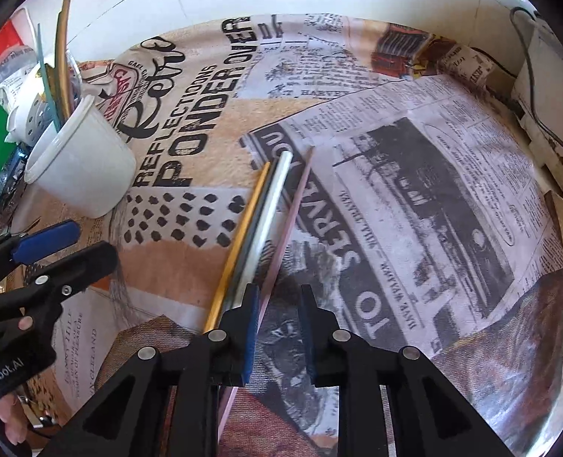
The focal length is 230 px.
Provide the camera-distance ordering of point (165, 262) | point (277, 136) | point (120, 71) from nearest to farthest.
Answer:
1. point (165, 262)
2. point (277, 136)
3. point (120, 71)

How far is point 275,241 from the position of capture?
14.3 centimetres

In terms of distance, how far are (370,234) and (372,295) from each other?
0.037 metres

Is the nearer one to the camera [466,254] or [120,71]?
[466,254]

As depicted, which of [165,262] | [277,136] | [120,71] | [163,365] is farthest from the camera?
[120,71]

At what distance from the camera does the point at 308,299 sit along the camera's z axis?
10.1 centimetres

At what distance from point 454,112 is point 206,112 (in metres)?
0.270

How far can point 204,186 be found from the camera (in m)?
0.167

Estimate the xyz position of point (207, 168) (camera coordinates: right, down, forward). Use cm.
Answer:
(-5.9, -4.9, 17.5)

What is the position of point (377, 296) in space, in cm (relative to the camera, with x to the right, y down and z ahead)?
(5.6, 3.9, 12.2)

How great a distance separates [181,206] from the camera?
162mm

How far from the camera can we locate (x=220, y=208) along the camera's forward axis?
0.157m

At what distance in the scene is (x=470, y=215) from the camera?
132 mm

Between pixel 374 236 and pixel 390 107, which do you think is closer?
pixel 374 236

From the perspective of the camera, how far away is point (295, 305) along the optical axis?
0.126 meters

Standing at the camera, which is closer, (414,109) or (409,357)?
(409,357)

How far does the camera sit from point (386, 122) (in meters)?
0.173

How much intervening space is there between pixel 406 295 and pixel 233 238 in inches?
4.53

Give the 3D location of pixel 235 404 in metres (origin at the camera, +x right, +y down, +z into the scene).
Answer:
(-0.026, 0.104, 0.105)

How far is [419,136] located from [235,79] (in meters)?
0.209

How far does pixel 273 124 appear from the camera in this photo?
18.5 cm

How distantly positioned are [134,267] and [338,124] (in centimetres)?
20.1

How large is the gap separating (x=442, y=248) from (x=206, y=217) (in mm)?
164
